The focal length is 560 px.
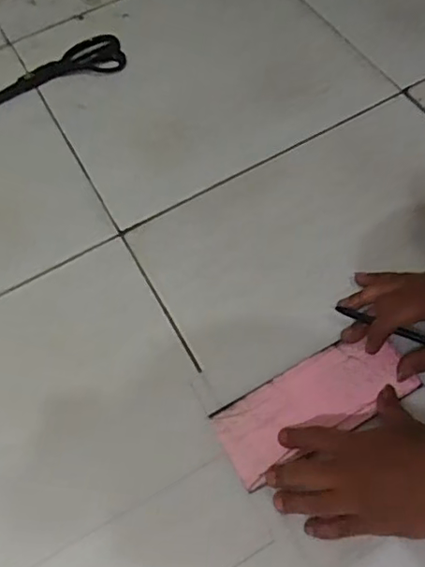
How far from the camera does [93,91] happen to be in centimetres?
75.0

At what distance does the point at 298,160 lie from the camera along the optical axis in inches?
26.13

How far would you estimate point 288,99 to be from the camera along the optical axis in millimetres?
726

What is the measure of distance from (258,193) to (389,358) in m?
0.24

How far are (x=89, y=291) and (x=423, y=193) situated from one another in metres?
0.38

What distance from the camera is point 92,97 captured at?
740 mm

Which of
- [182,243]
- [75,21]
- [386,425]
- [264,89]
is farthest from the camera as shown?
[75,21]

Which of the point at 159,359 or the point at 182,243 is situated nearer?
the point at 159,359

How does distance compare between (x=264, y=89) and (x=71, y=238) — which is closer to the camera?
(x=71, y=238)

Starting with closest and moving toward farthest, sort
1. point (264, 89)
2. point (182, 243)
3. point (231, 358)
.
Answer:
1. point (231, 358)
2. point (182, 243)
3. point (264, 89)

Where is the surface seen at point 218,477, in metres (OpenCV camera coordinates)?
(0.006, 0.168, 0.497)

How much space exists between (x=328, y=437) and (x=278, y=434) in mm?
67

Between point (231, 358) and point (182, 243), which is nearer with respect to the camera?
point (231, 358)

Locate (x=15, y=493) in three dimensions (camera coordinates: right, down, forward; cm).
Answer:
(-17.2, 18.3, 50.8)

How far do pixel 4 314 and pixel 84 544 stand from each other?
0.24 metres

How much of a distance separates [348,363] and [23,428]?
12.15 inches

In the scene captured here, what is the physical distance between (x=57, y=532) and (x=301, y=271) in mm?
328

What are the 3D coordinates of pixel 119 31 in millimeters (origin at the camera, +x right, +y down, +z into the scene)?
(-132, -360, 797)

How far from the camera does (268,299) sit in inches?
22.69

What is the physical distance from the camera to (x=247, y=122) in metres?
0.71

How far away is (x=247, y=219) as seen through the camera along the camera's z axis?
627 millimetres

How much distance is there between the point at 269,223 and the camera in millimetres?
617

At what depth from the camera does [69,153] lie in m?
0.70
